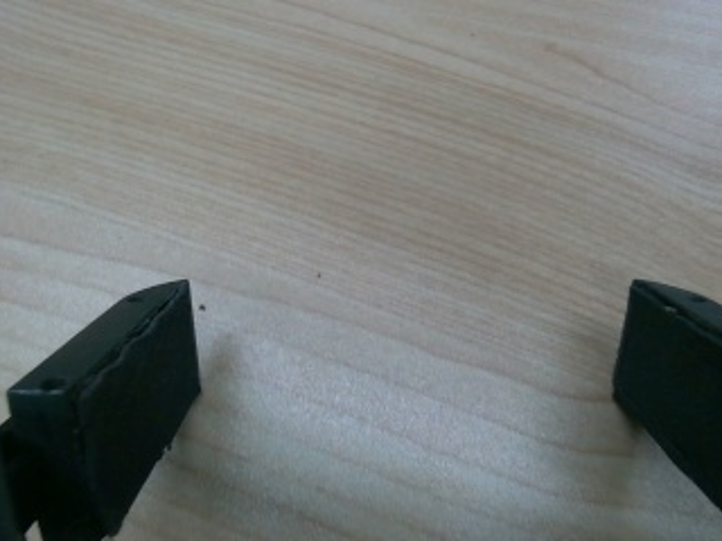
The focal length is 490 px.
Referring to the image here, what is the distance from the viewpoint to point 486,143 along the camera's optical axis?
12.4 centimetres

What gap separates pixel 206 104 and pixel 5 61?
6.3 centimetres

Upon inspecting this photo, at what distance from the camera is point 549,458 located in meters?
0.092

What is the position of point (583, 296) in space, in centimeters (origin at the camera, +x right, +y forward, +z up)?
(4.8, 10.6, -0.6)

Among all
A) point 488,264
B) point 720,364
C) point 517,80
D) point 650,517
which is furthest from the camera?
point 517,80

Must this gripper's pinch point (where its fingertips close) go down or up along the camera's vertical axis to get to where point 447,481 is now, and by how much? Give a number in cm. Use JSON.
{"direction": "down", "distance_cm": 3.3}

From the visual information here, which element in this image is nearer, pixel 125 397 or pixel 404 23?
pixel 125 397

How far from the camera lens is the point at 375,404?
0.319ft

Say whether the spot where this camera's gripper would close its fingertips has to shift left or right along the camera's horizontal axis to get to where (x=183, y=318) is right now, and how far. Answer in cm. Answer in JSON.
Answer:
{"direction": "left", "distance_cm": 3.9}

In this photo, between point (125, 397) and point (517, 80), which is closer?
point (125, 397)

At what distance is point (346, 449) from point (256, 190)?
64 millimetres

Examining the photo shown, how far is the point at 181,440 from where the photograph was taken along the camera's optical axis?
0.095 m

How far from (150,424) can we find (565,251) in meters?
0.091

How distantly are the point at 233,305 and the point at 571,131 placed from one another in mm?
94

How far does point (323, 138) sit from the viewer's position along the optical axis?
0.413ft

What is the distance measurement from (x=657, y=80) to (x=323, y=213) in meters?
0.099

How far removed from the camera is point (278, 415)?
0.097 meters

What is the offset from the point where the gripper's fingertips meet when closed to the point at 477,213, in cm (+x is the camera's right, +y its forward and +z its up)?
(1.8, 0.3, 2.0)

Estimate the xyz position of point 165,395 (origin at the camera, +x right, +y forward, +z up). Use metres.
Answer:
(-0.030, 0.075, -0.019)

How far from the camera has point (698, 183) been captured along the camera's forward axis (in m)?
0.118

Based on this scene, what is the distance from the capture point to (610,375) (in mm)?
99

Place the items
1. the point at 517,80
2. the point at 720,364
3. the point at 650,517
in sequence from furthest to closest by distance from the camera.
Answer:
the point at 517,80 > the point at 650,517 > the point at 720,364

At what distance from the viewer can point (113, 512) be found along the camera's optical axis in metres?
0.063

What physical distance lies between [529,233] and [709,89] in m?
0.071

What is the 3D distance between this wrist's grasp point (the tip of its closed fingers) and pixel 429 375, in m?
0.020

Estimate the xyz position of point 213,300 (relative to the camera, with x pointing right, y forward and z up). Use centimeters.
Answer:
(-3.2, 10.7, -0.7)

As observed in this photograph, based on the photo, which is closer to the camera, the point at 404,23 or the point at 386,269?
the point at 386,269
